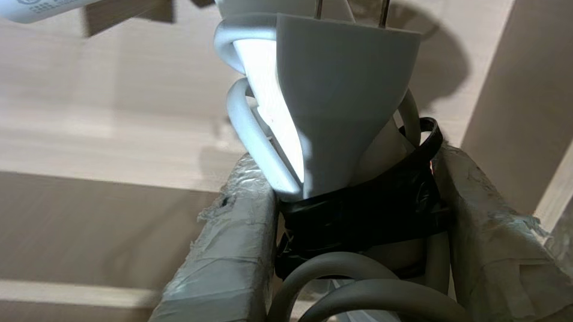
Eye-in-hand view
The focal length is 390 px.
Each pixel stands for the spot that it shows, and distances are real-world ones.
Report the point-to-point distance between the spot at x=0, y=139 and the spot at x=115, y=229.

12.8 cm

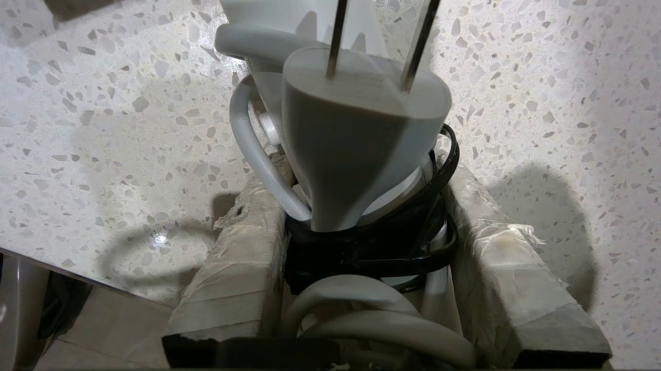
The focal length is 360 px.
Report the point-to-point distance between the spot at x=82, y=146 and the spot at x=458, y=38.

14.0 cm

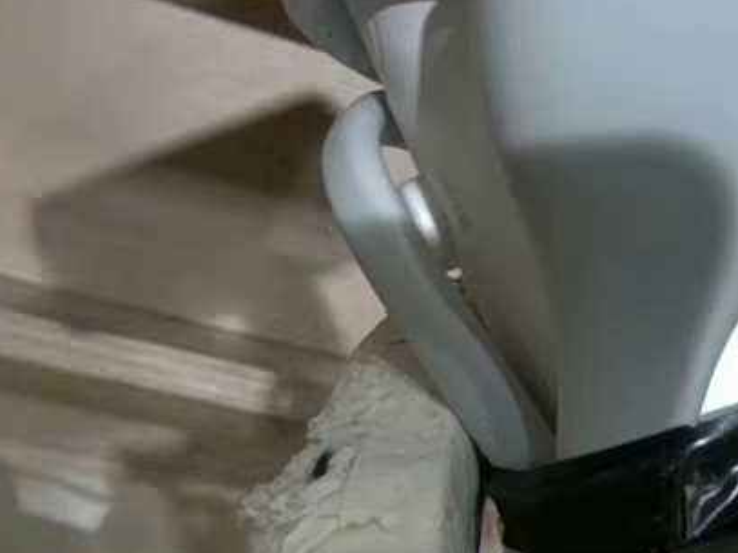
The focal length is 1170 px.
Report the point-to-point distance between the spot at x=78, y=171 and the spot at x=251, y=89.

9.0 cm

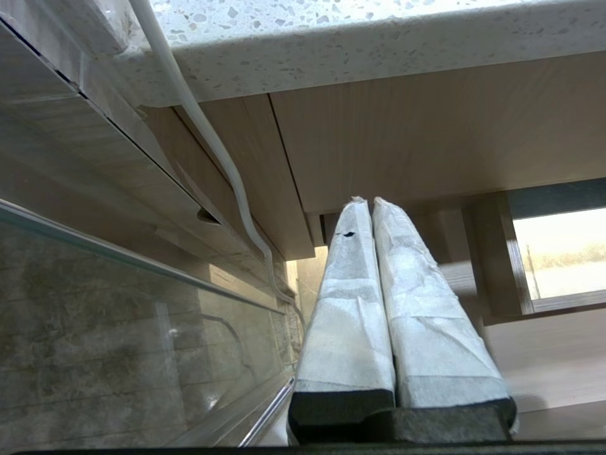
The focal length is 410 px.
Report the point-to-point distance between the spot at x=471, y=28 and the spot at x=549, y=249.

66.1 cm

